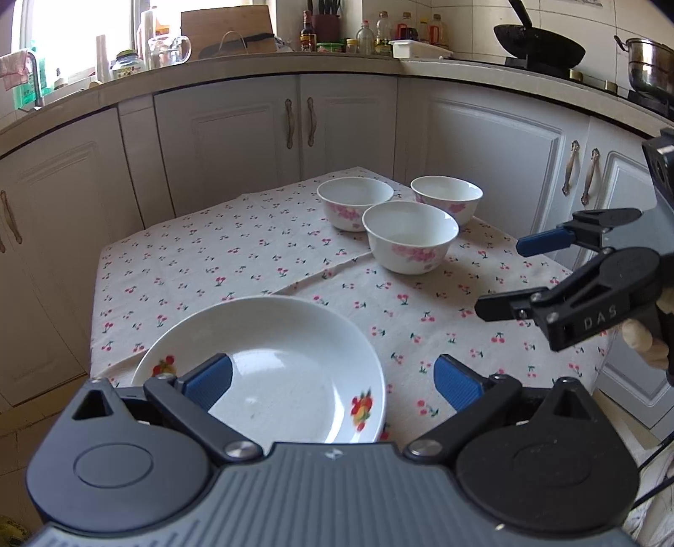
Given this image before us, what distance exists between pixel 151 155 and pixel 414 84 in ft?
2.653

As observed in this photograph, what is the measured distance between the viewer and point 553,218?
66.4 cm

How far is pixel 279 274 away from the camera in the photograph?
36.8 cm

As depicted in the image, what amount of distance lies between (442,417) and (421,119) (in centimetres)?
95.5

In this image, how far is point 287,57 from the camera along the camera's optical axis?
0.624 metres

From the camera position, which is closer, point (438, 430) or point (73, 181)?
point (438, 430)

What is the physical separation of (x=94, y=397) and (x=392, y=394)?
210 mm

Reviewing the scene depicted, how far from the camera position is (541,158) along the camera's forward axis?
2.063ft

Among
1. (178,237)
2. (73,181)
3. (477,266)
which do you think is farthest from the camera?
(73,181)

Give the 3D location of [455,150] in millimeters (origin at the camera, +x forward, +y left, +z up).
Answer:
(848, -371, 406)

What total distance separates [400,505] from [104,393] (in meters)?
0.089

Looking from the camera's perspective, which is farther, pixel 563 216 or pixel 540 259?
pixel 563 216

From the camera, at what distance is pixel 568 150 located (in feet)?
1.817

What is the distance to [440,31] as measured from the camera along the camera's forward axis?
1.016 m

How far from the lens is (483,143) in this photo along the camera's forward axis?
2.478ft

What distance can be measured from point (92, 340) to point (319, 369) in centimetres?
26.8

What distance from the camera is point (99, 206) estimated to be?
58.3 cm

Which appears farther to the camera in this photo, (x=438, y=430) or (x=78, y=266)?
(x=78, y=266)

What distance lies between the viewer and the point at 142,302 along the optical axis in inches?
12.97

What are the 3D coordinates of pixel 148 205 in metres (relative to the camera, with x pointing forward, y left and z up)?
(0.666, 0.460, 0.191)

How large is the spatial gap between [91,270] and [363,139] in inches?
35.54

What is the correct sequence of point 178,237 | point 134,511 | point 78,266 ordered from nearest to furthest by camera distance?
1. point 134,511
2. point 178,237
3. point 78,266

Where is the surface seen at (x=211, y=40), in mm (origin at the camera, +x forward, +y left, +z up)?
(814, 441, 873)
